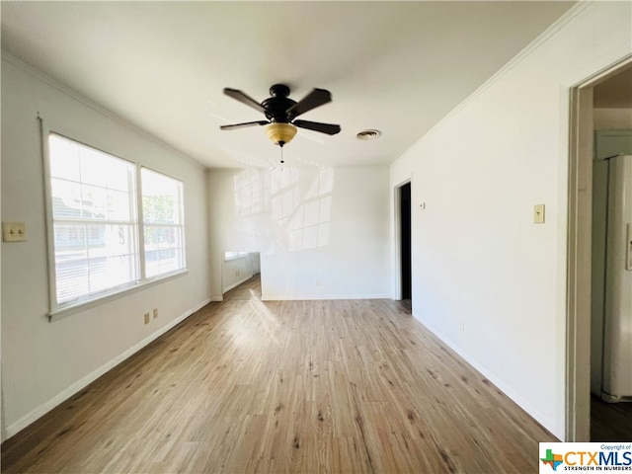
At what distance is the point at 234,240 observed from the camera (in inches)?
185

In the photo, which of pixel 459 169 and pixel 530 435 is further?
pixel 459 169

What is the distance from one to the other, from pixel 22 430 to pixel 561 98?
4035mm

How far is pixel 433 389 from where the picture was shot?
1940 mm

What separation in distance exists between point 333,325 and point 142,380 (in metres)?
2.20

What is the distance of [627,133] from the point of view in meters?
1.92

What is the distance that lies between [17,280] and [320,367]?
2.39m

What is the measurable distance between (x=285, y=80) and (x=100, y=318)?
272cm

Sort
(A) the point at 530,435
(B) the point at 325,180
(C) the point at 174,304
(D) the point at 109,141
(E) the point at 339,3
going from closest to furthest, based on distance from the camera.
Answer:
(E) the point at 339,3
(A) the point at 530,435
(D) the point at 109,141
(C) the point at 174,304
(B) the point at 325,180

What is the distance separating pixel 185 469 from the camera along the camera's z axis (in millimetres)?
1308

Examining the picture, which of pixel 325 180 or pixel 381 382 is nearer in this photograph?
pixel 381 382

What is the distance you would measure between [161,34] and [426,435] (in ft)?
9.77

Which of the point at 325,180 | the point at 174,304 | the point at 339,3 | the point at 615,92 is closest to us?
the point at 339,3

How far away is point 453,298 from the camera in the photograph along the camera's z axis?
255 centimetres

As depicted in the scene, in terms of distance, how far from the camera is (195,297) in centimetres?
407

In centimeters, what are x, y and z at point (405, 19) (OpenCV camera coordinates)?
(51, -124, 134)

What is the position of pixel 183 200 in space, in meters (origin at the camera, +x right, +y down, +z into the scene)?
(-2.14, -0.58, 3.81)

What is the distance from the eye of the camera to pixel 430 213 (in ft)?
9.94

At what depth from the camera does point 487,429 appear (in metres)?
1.55

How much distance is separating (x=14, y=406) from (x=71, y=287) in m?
0.82

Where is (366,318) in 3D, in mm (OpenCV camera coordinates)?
(780, 1249, 3621)

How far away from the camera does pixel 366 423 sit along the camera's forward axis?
1613 millimetres

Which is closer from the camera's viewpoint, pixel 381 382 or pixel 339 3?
pixel 339 3
